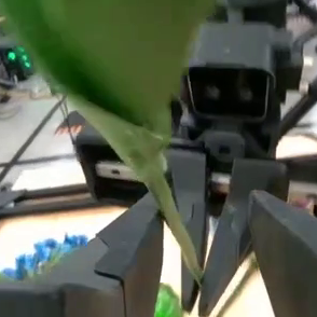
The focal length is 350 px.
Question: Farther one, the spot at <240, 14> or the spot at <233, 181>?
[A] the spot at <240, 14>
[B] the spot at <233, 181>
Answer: A

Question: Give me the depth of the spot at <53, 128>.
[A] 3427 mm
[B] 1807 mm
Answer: A

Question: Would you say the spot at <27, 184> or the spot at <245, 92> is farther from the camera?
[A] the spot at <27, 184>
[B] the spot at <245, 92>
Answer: A

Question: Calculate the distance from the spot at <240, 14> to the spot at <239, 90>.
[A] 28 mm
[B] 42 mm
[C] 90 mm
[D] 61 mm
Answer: D

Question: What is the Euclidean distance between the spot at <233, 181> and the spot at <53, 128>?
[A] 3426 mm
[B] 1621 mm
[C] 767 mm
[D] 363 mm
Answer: A

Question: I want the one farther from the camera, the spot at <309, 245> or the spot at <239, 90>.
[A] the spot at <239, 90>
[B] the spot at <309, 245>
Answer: A

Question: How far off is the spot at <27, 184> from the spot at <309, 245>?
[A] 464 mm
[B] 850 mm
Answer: B

